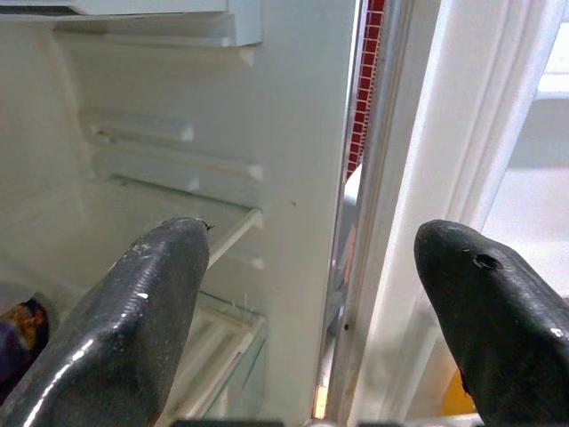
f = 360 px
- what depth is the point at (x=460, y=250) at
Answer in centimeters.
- Approximately 8.0 cm.
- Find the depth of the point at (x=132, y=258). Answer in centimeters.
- Approximately 7.0 cm.
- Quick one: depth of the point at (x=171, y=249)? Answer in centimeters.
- Approximately 7.6 cm.
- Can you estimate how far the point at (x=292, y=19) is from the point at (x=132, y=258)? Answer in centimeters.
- Approximately 27.8 cm.
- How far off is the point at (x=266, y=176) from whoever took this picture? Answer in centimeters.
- Approximately 38.9 cm.
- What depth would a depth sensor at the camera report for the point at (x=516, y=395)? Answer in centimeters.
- Approximately 6.3 cm.
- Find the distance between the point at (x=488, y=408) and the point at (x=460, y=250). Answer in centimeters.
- Approximately 3.2 cm.
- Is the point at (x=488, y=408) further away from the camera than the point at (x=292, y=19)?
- No.
